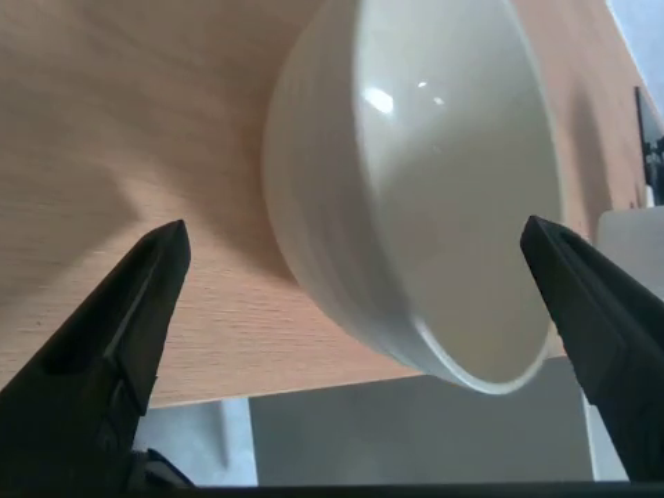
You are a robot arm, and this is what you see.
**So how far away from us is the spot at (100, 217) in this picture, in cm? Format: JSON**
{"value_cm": 10.8}

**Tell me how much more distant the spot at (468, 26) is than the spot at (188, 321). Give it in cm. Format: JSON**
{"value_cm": 5.1}

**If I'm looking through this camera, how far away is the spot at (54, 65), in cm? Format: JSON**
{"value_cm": 10.3}

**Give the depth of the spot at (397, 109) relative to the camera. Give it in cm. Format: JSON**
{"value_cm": 19.0}

